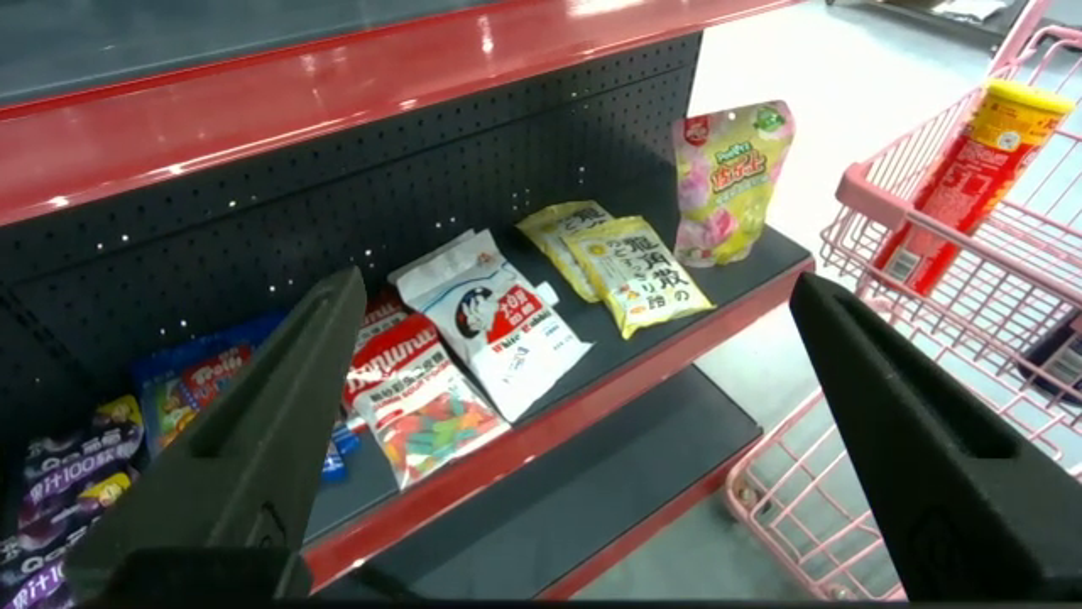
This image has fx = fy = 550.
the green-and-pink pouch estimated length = 19.9cm
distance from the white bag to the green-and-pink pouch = 34.9cm
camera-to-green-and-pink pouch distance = 68.9cm
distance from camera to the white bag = 63.1cm
